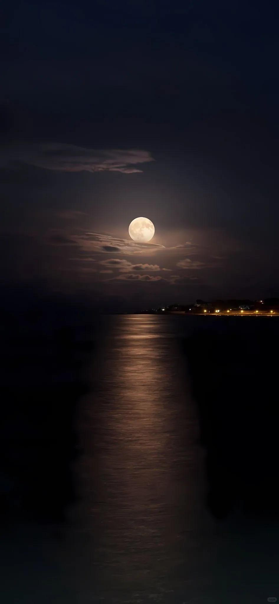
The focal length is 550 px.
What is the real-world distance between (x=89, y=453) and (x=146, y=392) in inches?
550

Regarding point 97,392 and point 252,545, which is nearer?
point 252,545

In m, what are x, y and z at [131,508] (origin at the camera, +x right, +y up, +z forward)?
(-0.17, -4.29, 11.35)

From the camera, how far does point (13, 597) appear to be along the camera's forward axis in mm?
7934

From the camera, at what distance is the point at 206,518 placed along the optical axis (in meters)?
10.9

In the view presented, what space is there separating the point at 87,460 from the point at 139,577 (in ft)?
23.4

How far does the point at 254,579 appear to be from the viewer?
845cm

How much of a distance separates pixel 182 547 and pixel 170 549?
256 millimetres

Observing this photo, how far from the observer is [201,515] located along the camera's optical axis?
11.0 meters

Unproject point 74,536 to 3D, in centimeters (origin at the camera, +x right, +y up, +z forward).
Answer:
(-120, -432, 1010)

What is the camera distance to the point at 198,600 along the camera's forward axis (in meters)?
7.80

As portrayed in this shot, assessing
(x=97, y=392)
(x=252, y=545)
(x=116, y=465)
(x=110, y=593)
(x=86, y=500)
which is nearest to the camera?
(x=110, y=593)

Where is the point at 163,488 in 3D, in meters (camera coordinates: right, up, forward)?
(0.57, -4.38, 12.86)

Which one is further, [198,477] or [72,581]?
[198,477]

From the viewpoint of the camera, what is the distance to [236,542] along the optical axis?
9867mm

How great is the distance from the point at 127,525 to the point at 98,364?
37537 mm

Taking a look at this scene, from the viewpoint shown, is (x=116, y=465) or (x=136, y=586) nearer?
(x=136, y=586)

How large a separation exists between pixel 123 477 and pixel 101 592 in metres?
5.74

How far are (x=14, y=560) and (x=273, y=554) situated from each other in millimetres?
4380

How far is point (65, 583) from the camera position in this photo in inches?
327

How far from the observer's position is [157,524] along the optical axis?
411 inches

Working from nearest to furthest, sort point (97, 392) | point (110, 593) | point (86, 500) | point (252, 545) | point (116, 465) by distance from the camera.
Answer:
point (110, 593) < point (252, 545) < point (86, 500) < point (116, 465) < point (97, 392)

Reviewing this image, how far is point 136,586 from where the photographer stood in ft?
26.6
